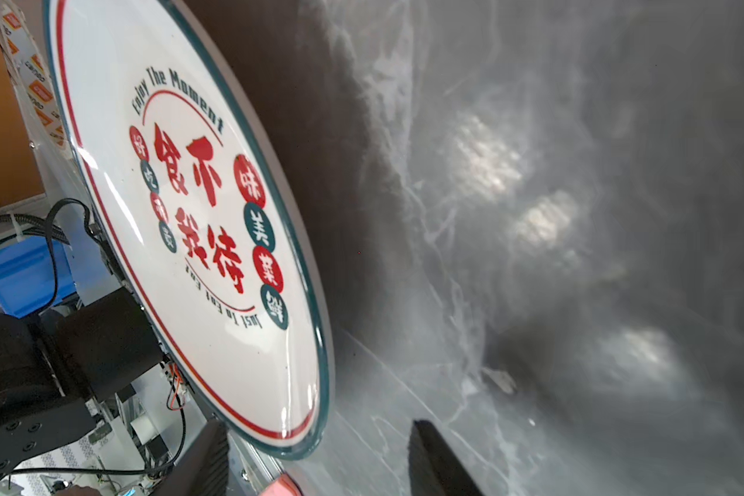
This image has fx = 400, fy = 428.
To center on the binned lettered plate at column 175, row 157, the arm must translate left.
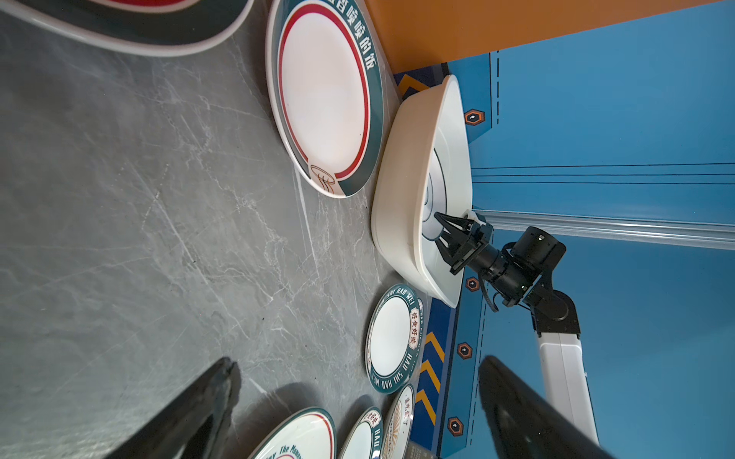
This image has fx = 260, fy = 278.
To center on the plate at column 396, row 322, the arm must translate right.
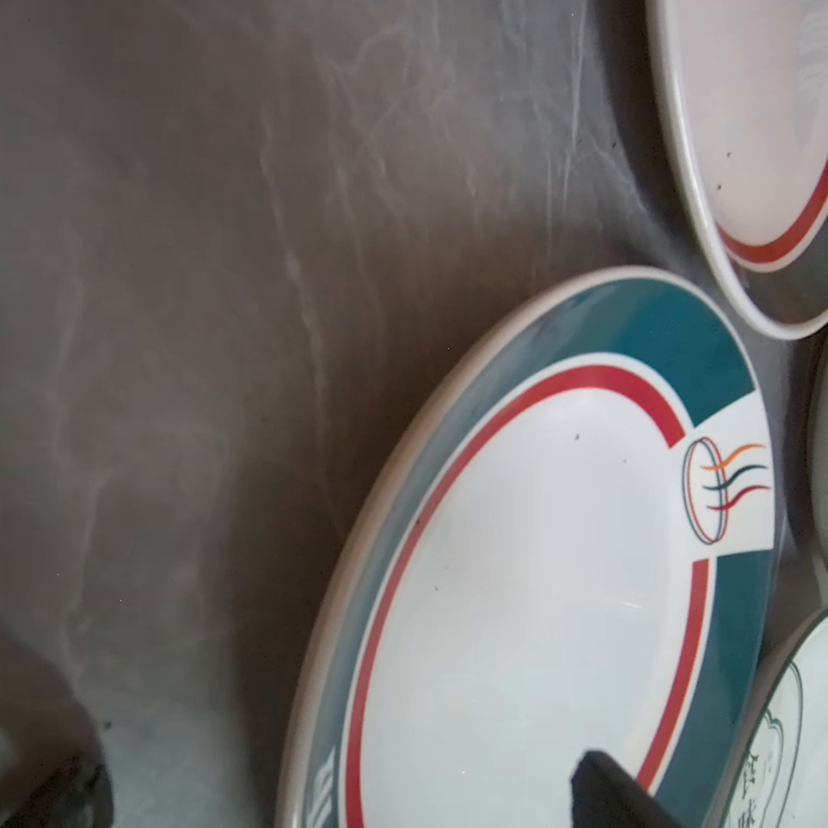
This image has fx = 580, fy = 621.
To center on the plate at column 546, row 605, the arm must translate right.
